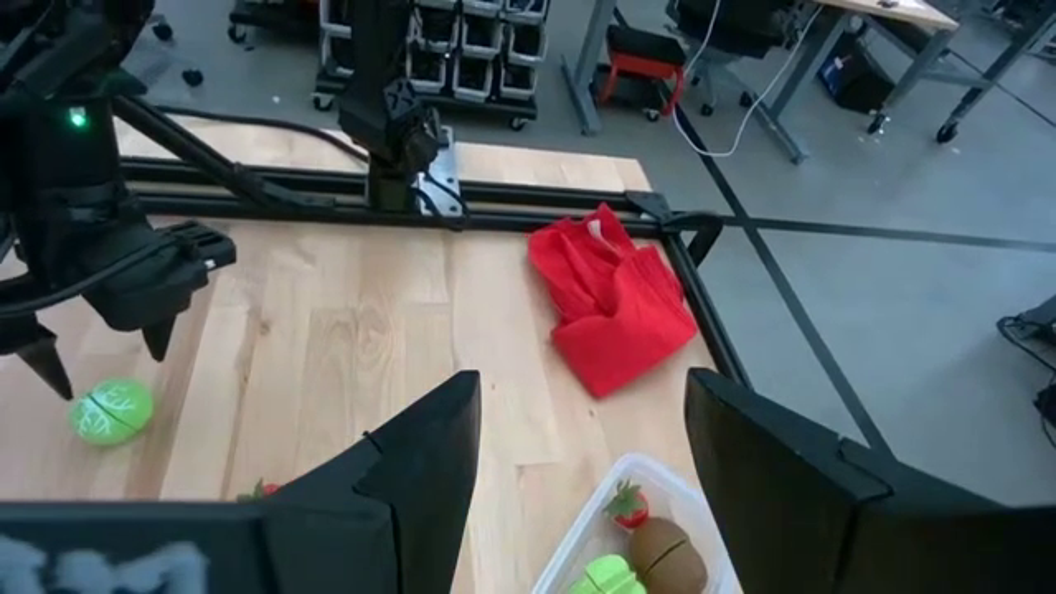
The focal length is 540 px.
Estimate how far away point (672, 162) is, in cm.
247.6
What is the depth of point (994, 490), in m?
1.61
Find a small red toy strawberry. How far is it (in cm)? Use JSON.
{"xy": [629, 505], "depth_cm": 45.9}
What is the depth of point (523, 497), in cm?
46.7
